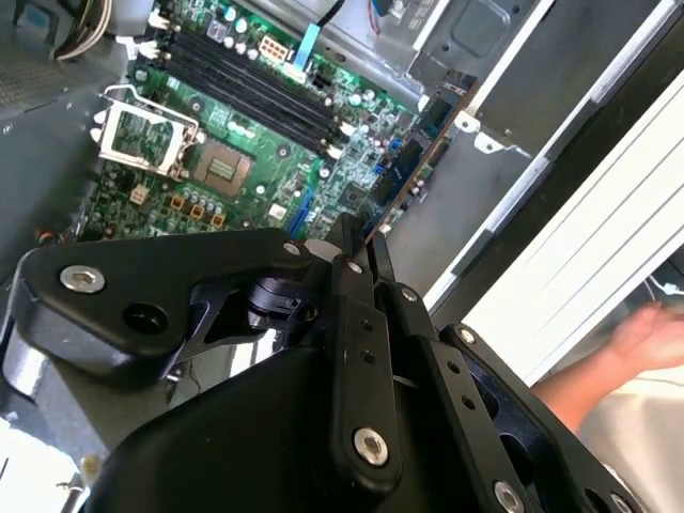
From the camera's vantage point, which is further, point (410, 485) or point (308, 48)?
point (308, 48)

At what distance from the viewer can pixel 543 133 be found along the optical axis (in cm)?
22.6

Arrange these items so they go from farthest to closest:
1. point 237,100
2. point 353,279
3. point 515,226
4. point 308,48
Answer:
point 237,100, point 308,48, point 515,226, point 353,279

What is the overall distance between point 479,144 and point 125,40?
0.26 metres

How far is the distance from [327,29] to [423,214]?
16.1cm

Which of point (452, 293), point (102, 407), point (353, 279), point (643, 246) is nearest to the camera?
point (102, 407)

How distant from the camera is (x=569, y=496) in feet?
0.25

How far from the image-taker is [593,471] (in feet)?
0.27

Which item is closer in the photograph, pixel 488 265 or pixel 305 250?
pixel 305 250

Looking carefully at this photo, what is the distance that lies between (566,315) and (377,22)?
1.228ft

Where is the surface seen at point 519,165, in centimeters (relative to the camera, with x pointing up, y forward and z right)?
(4.9, 23.0, 9.8)

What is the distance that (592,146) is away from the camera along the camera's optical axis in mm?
204

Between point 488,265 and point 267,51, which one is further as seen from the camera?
point 267,51

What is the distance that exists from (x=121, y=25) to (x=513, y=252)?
312 millimetres

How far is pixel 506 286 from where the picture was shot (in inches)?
17.78

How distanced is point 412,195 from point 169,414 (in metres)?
0.32

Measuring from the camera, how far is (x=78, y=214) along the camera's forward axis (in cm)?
36.9

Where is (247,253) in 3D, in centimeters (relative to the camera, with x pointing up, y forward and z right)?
(0.0, 10.1, -2.2)

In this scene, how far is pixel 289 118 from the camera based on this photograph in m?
0.33

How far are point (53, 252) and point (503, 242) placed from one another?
20.8 cm

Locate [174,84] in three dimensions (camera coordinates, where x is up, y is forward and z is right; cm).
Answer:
(13.0, 31.9, -12.6)

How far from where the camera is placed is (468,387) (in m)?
0.09

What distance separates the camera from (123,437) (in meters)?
0.06
